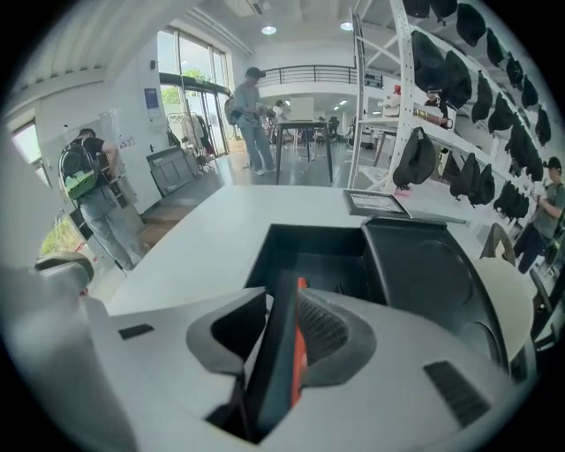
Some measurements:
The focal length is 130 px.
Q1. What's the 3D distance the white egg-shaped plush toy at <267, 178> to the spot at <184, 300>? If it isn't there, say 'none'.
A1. none

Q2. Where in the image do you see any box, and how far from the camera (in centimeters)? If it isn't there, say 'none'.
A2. <309, 257>, 19.5 cm

